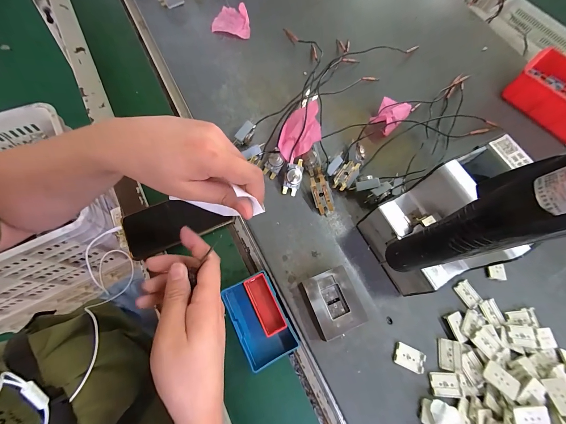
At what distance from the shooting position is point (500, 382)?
32.5cm

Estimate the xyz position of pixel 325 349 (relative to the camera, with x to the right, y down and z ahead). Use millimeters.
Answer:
(59, 187, 348)

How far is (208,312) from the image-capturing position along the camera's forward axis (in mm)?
208

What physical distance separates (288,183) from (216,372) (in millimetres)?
278

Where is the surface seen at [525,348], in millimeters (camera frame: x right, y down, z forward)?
(341, 192, 359)

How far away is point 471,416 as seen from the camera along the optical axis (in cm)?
32.0

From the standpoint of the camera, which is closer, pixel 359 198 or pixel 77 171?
pixel 77 171

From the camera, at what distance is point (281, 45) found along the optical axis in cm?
57.1

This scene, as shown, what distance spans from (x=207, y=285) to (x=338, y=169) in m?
0.296

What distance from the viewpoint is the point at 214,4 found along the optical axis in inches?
22.54

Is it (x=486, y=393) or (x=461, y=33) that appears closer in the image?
(x=486, y=393)

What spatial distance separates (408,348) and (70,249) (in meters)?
0.710

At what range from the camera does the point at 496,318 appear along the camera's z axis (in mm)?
377

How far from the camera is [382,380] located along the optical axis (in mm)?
337

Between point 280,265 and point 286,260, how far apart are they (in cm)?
1.2

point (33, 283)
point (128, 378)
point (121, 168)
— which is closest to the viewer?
point (121, 168)

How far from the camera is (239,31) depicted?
21.24 inches

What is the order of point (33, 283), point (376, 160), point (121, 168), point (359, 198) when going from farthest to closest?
point (33, 283), point (376, 160), point (359, 198), point (121, 168)

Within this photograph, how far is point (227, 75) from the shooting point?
0.487 m

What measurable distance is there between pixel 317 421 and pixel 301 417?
2.2 centimetres

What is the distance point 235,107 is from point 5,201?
34.0cm

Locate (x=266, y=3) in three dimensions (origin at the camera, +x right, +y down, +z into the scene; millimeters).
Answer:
(-38, -490, 600)
